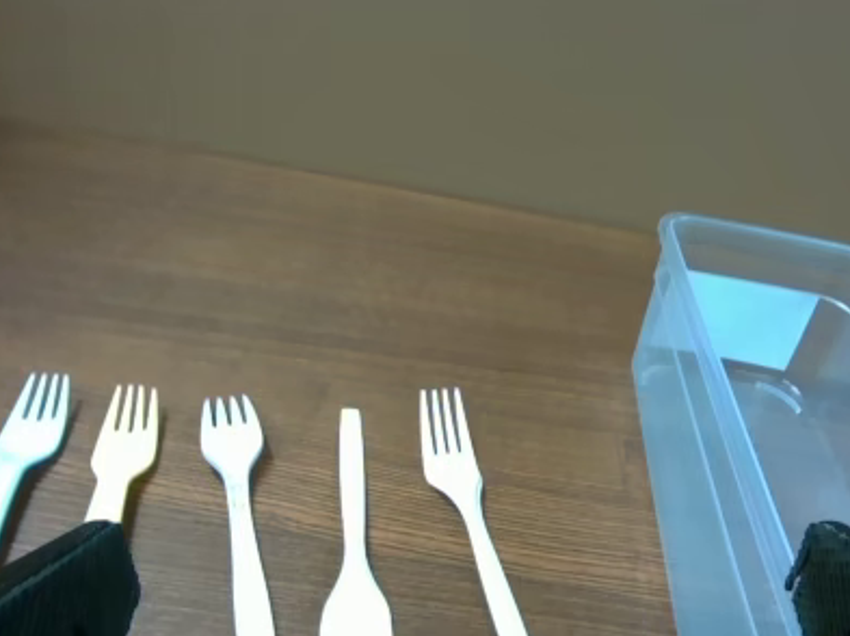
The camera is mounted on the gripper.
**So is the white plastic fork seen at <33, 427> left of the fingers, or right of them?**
Left.

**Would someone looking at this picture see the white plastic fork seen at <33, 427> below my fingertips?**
No.

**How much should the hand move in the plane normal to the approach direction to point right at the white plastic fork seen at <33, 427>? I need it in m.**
Left: 0.200 m; down: 0.117 m.

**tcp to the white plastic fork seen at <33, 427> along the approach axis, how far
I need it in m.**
Approx. 0.190 m.

